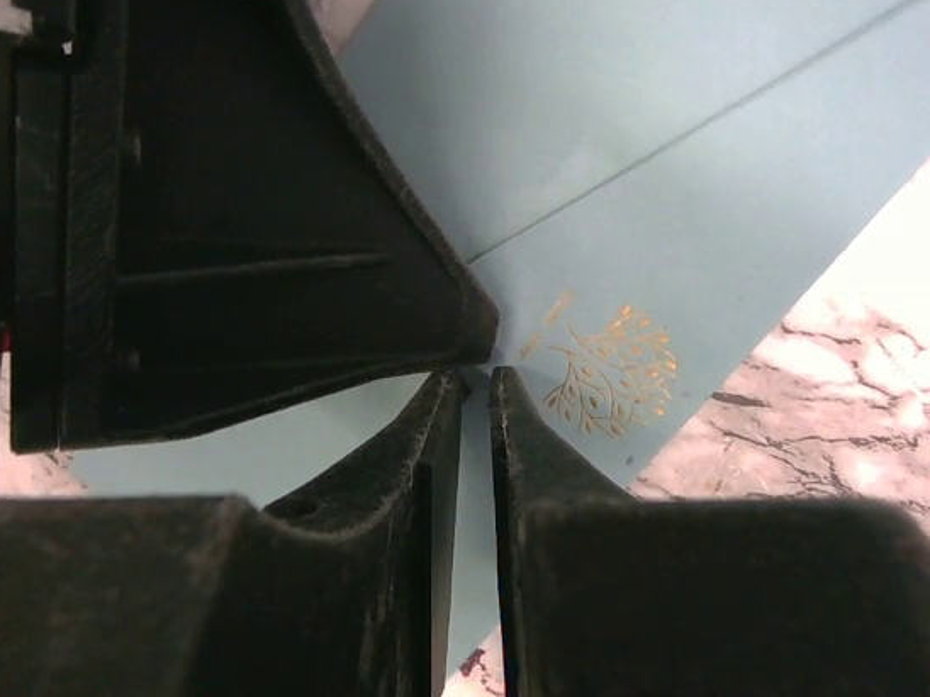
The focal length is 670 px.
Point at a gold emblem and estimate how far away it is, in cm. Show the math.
Position in the image: (621, 368)
Edge pixels: (545, 398), (671, 352)
Span in pixels = sqrt((671 - 545)**2 + (398 - 352)**2) = 134 px
Physical span ~ 3.0 cm
Depth = focal length * physical span / span in pixels = 670 * 3.0 / 134 = 15.0 cm
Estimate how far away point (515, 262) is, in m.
0.148
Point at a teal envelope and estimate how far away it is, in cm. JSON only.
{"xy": [652, 95], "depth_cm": 13.9}
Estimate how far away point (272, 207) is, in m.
0.101
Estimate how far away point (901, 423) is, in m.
0.145
